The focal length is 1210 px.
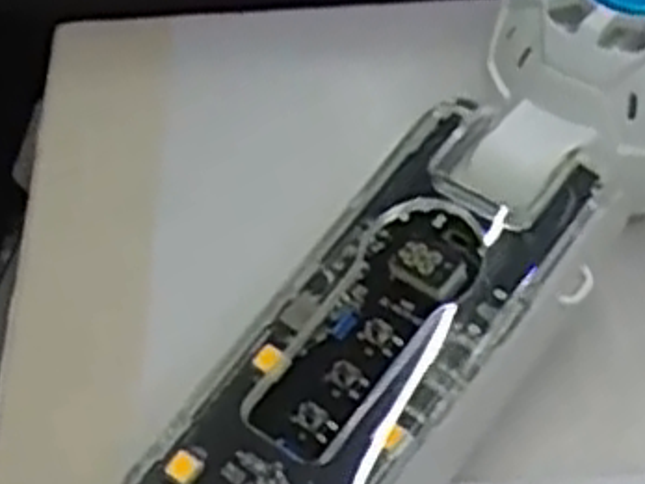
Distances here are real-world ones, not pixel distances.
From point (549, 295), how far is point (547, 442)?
31mm

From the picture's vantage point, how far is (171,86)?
0.301 meters

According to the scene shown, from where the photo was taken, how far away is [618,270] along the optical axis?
25.2 cm

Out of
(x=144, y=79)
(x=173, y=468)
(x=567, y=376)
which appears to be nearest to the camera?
(x=173, y=468)

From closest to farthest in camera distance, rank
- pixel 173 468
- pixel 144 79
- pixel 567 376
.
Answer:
pixel 173 468
pixel 567 376
pixel 144 79

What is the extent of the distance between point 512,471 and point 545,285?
0.038 m

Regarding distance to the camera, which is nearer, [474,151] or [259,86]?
[474,151]

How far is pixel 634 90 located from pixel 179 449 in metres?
0.114

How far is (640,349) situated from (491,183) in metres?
0.046

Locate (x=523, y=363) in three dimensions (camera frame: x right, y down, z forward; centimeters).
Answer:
(4.0, 2.4, 23.9)

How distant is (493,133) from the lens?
0.249 meters

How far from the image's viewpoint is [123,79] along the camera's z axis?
0.293m

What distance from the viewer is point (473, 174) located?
249 mm

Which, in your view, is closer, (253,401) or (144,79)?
(253,401)

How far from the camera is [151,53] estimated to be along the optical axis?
1.022 ft

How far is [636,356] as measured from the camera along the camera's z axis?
246 millimetres

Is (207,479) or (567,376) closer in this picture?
(207,479)

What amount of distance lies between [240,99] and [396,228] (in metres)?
0.093

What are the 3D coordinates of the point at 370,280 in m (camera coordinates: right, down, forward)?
(0.009, 0.007, 0.233)

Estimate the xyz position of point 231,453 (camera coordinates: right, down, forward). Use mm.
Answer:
(-16, 38, 218)

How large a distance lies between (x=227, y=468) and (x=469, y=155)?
0.265 ft

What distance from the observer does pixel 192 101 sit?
0.305 meters

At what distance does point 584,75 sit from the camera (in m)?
0.246
